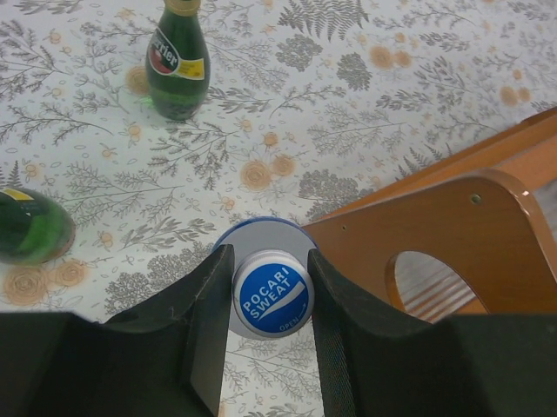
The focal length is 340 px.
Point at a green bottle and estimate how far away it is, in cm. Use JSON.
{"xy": [178, 65], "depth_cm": 31.3}
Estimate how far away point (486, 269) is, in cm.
17.9
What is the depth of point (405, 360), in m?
0.045
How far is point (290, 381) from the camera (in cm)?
41.5
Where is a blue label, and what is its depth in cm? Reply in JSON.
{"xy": [273, 291], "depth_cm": 12.3}
